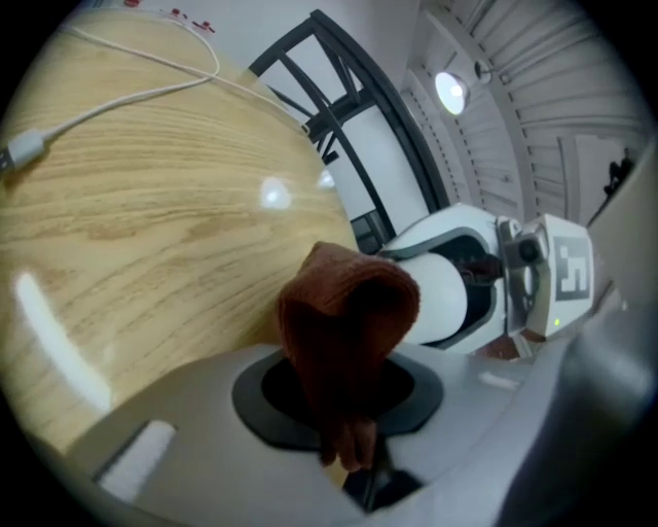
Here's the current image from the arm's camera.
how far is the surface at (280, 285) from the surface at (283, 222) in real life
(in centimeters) about 5.3 centimeters
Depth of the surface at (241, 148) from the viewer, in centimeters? about 10.5 centimeters
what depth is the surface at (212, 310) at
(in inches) about 2.4 inches
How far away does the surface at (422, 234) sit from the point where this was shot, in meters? about 0.102 meters
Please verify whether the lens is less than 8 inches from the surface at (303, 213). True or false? true
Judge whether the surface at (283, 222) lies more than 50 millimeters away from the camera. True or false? true
